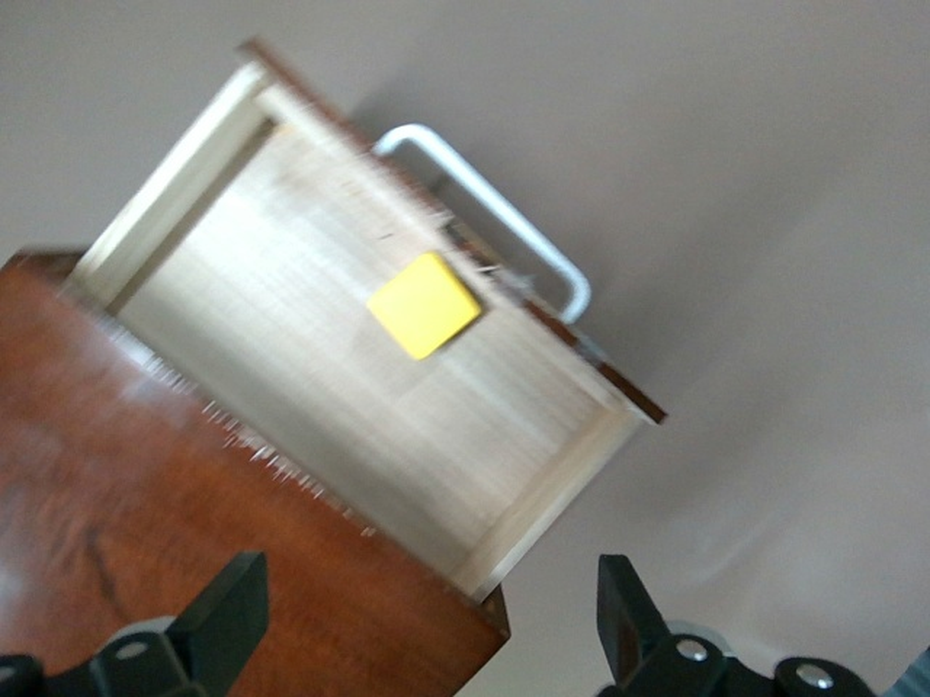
Up or down from the gripper's aim in the wrist cam: how far to the white handle (cm)?
up by 7.7
how far r the fingers from the yellow block
Use cm. Just the number.
22.7
Do we move right or left to line up with the white handle?
right
Let me know the depth of the white handle. Use cm. Just the number.
42.6
